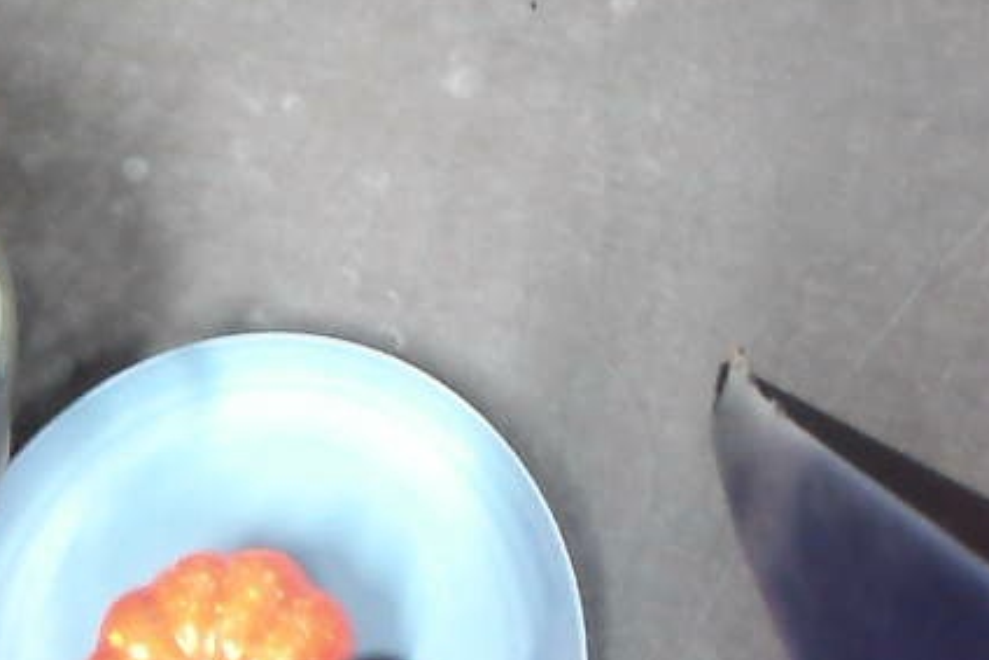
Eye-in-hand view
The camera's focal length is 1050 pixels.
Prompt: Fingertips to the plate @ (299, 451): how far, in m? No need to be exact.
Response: 0.24 m

